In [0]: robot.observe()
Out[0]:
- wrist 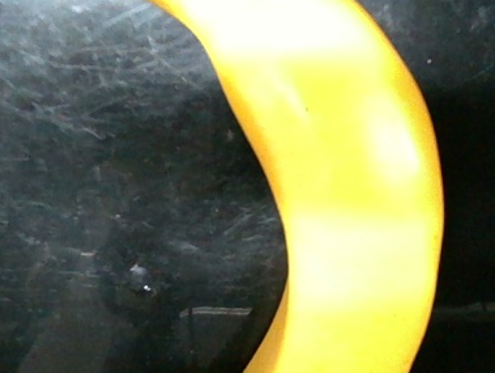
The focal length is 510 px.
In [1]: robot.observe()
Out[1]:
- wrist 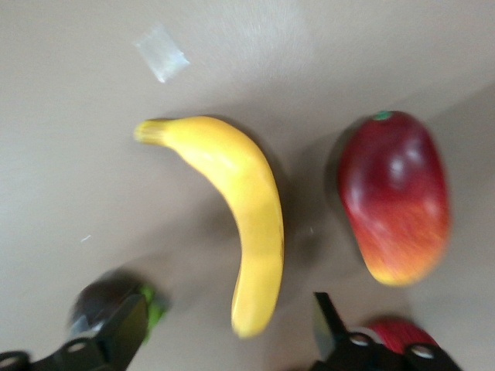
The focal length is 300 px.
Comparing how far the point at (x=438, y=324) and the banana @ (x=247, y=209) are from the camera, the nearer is the banana @ (x=247, y=209).
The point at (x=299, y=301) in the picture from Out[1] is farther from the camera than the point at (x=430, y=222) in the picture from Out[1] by 9 centimeters.
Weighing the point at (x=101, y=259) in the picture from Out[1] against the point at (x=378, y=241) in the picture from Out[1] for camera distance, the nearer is the point at (x=378, y=241) in the picture from Out[1].
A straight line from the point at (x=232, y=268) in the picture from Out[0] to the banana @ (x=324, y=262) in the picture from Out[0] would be 5 centimeters long.
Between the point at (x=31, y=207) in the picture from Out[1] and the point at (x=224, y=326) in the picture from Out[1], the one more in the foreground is the point at (x=31, y=207) in the picture from Out[1].
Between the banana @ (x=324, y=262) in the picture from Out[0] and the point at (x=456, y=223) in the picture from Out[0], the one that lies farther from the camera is the point at (x=456, y=223) in the picture from Out[0].
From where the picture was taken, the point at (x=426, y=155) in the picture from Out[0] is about 10 centimeters away.
